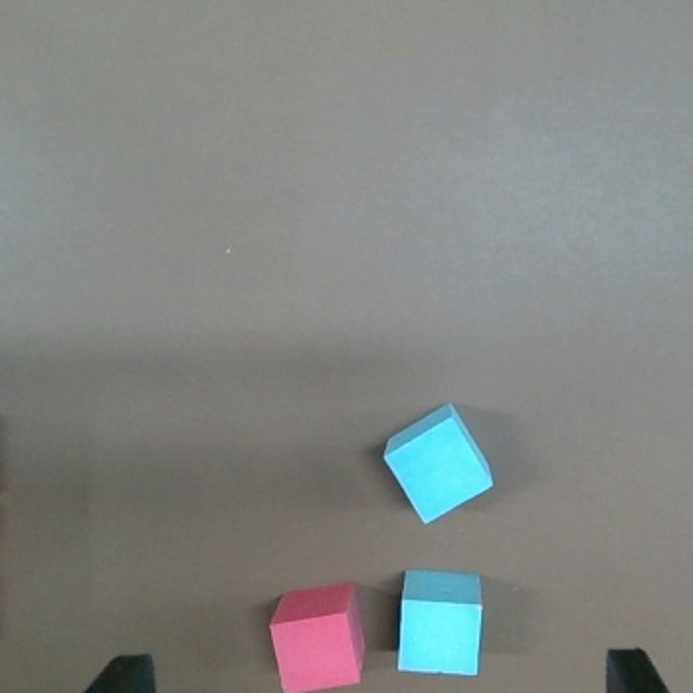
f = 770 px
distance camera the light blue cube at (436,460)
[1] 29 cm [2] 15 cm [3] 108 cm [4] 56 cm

4

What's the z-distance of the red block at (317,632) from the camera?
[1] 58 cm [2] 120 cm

1

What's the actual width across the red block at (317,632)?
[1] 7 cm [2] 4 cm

1

